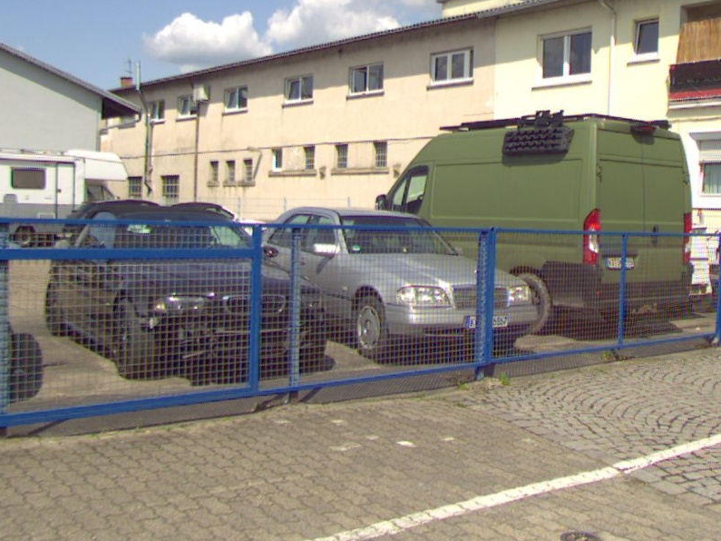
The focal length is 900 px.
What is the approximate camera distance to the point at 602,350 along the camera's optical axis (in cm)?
945

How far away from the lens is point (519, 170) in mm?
10900

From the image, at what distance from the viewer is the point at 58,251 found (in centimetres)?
529

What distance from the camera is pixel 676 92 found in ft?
70.5

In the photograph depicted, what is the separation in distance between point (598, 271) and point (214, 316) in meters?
3.74

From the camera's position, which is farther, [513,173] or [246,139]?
[246,139]

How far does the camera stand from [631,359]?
9068 millimetres

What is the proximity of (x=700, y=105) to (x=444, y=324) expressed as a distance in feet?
52.5

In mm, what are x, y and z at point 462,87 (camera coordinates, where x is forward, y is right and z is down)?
(27398, 3164, -5424)

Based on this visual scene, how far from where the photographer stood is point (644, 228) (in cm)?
900

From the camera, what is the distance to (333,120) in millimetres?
32605

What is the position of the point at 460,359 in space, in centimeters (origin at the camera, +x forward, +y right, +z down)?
(858, 96, 81)

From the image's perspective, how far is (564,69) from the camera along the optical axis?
24.6 metres

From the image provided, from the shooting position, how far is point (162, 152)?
43019 mm

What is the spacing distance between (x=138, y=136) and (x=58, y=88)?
1117 cm

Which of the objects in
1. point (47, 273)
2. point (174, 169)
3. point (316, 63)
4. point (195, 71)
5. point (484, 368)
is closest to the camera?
point (47, 273)

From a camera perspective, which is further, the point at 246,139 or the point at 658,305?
the point at 246,139

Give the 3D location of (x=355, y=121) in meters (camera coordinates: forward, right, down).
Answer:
(31.56, -0.16, -5.08)

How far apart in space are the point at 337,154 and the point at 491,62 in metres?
8.00

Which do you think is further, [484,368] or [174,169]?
[174,169]

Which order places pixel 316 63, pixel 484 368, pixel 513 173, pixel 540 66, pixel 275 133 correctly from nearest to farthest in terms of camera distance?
pixel 484 368 < pixel 513 173 < pixel 540 66 < pixel 316 63 < pixel 275 133

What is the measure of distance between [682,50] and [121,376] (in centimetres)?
1794

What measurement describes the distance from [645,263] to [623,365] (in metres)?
2.24
